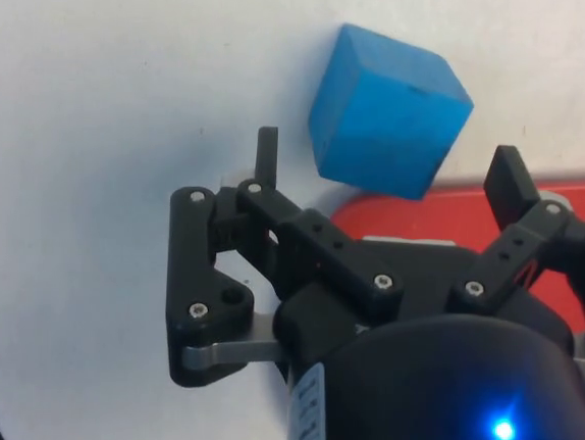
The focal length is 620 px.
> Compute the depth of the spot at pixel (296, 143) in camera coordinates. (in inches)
Approx. 12.1 inches.
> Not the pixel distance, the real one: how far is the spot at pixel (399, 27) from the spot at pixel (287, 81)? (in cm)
Approx. 5.4 centimetres.
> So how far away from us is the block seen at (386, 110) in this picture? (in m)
Approx. 0.241 metres.
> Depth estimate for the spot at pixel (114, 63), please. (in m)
Approx. 0.277 metres.
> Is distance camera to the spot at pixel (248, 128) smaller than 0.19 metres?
Nope.
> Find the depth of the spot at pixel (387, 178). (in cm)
Approx. 26.2 centimetres.
